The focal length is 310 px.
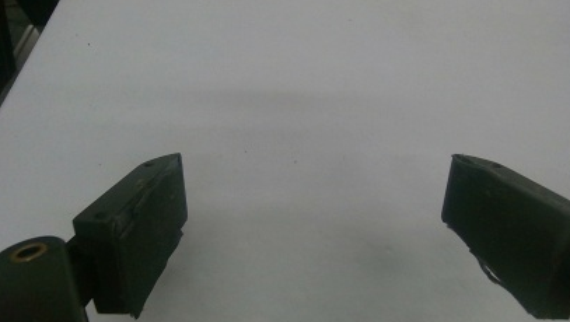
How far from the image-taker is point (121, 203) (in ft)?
0.21

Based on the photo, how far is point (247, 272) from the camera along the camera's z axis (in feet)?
0.35

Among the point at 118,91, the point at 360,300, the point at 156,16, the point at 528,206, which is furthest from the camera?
the point at 156,16

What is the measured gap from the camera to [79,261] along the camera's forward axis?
5.7 centimetres

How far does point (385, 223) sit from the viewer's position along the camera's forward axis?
0.393 ft

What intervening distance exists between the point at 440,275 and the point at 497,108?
99mm

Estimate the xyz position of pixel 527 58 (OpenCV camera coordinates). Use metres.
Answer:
(0.144, -0.061, 0.181)

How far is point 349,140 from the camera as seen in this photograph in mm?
138

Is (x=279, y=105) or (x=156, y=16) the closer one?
(x=279, y=105)

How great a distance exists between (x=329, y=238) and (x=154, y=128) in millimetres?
88

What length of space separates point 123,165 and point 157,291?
52mm

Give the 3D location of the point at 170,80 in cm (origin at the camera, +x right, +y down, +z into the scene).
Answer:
(-5.6, -3.9, 14.8)

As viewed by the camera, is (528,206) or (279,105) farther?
(279,105)

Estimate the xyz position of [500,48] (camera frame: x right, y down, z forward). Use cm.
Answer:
(13.0, -6.8, 18.4)

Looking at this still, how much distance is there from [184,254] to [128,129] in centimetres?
6.2

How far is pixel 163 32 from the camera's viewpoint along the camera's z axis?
16.4 cm

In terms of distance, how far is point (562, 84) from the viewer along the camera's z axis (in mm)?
172

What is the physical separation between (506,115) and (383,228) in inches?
3.85

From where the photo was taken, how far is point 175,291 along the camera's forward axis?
0.10 meters

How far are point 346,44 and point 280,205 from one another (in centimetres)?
10.5

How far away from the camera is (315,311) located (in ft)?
0.33

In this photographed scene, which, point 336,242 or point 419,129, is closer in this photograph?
point 336,242

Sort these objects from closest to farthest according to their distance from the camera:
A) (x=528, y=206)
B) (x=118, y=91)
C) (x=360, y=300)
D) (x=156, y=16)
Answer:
(x=528, y=206) < (x=360, y=300) < (x=118, y=91) < (x=156, y=16)
